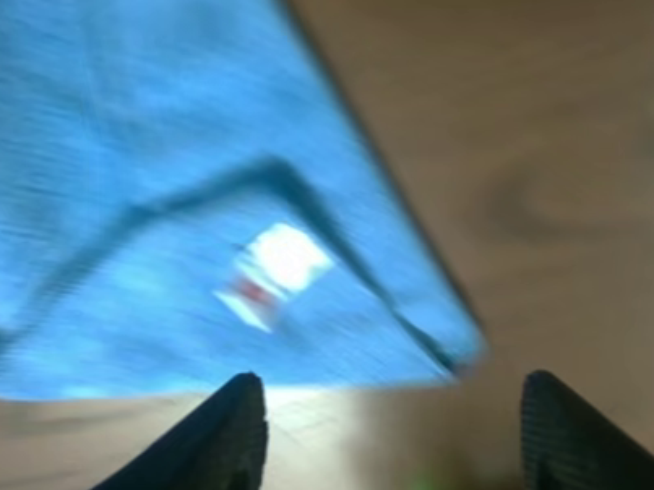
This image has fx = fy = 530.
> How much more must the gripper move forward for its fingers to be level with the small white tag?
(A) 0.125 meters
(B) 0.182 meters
(A)
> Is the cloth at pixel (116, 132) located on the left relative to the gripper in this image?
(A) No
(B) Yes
(B)
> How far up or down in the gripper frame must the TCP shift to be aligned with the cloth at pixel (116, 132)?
up: 0.019 meters
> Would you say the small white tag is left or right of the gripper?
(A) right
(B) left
(B)
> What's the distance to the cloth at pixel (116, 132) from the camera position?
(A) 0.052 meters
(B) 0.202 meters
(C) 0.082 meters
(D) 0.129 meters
(B)
